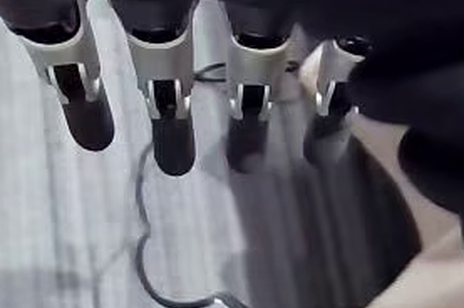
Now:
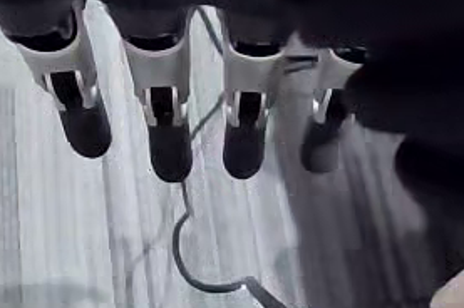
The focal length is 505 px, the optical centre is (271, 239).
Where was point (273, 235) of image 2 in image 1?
[221, 242]
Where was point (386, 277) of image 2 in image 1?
[334, 285]
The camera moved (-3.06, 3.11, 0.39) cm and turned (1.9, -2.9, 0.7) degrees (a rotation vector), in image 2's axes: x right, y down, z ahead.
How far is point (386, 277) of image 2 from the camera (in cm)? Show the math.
Same point in image 1: (334, 285)
Lens distortion: small
Corrected for the turn = (334, 285) rotated by (-1.9, 2.9, -0.7) degrees = (361, 301)
Parallax in x = 361 - 386 = -25 px
Pixels from centre = 361 - 271 = 90 px
Depth = (focal length · move right - pixels from centre · move ahead) / parallax = (505 · (-3.06) - 90 · 0.39) / (-25) = (-1545.3 - 35.1) / (-25) = -1580.4 / (-25) = 63.2 cm
